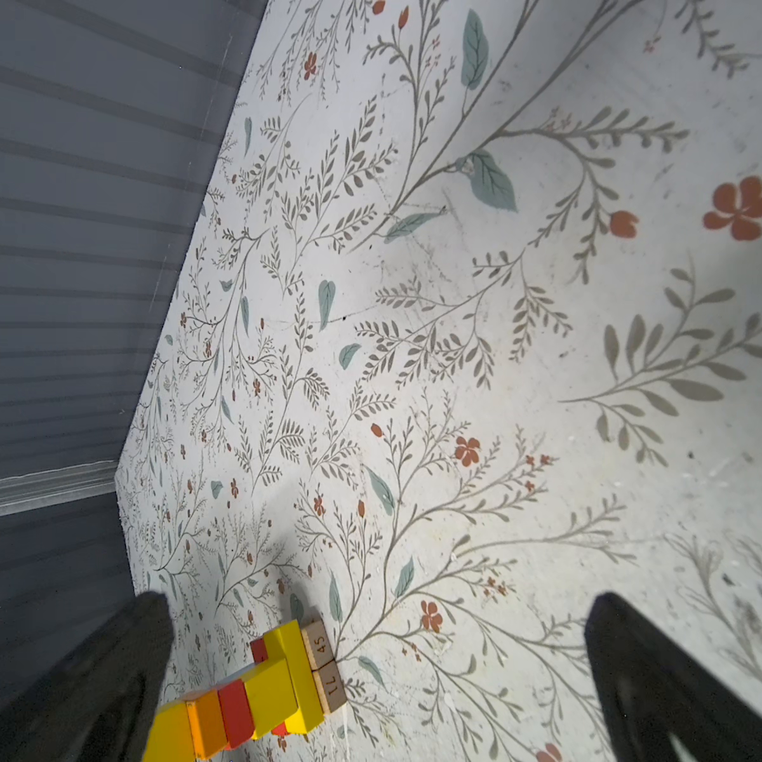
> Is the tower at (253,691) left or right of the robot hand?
Left!
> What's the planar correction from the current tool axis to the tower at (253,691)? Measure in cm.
Shift 7.7 cm to the left and 19.9 cm down.
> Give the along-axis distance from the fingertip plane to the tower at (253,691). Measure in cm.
About 9.3 cm along the axis.
